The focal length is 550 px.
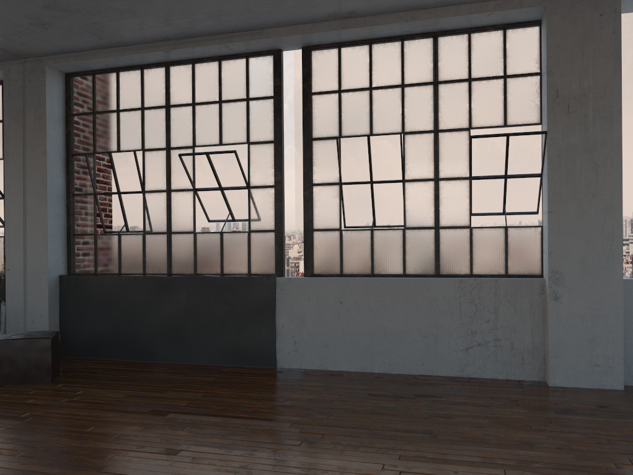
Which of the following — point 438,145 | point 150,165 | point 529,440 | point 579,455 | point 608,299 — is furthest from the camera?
point 150,165

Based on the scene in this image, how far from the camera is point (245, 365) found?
215 inches

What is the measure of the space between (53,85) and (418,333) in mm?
4698

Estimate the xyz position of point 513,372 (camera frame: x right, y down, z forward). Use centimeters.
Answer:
(173, 118, 480)

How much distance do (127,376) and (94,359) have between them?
1.02 meters

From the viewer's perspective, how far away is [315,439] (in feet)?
10.8

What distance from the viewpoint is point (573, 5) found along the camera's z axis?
457cm

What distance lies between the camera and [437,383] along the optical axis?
4.68 meters

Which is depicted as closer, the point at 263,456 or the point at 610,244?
the point at 263,456

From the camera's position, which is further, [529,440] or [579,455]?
[529,440]

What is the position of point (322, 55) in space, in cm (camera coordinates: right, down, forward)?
(6, -179, 547)

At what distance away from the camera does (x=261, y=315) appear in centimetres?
541

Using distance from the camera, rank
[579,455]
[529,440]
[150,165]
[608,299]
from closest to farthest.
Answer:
[579,455]
[529,440]
[608,299]
[150,165]

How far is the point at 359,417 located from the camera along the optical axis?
3.75 metres

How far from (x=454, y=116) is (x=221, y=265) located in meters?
2.72

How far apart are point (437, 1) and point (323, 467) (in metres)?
3.86

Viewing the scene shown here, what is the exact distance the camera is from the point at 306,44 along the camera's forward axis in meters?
5.43

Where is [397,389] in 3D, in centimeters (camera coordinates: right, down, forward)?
(67, 125, 448)

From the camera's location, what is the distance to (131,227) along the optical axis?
6170mm

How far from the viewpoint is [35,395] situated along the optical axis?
4.41 m

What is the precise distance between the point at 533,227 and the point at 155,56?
4093mm

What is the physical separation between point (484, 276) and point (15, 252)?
494cm

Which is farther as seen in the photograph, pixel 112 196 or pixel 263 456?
pixel 112 196
